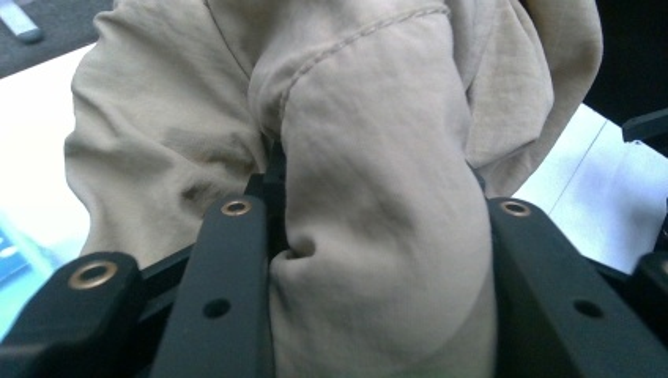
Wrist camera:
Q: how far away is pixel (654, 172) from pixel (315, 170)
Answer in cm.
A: About 54 cm
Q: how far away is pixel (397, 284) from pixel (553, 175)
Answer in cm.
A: About 41 cm
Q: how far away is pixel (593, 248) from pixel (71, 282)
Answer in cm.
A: About 44 cm
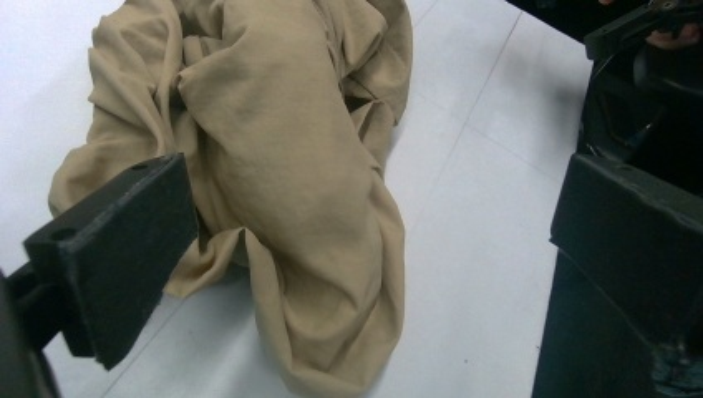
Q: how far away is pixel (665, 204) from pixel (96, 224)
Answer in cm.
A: About 10 cm
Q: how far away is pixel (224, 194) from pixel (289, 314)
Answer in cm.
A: About 7 cm
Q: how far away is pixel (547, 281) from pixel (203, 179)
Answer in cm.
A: About 24 cm
